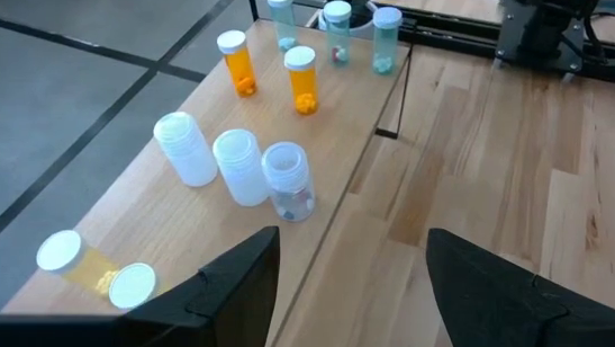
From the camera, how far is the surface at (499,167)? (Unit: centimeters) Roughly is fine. 47 cm
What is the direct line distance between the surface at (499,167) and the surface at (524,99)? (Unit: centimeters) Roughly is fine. 14 cm
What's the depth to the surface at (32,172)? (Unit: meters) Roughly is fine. 1.73 m
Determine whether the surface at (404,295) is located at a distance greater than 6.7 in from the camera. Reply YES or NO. YES
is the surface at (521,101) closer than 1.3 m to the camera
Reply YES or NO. YES
